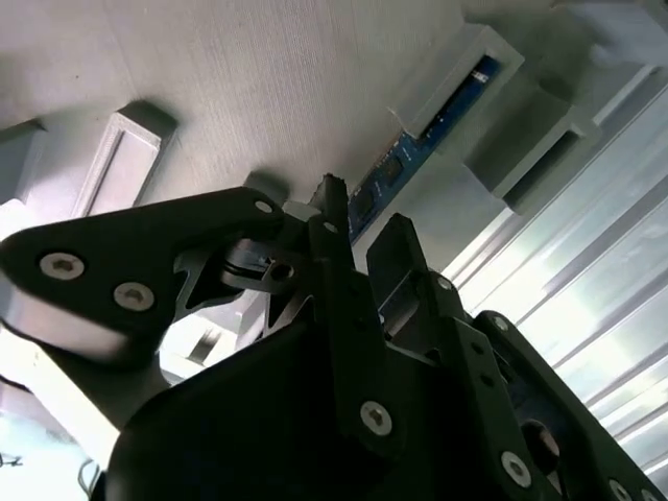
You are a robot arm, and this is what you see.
(1) Who's farther from the camera here, point [87, 373] or point [583, 309]?
Solution: point [583, 309]
(2) What is the depth value of point [634, 157]?
Solution: 15.9 centimeters
(3) What's the distance from my viewpoint to point [92, 276]?
Solution: 7.1 centimeters
(4) What is the distance between the camera and point [621, 87]?
Solution: 14.4 centimeters
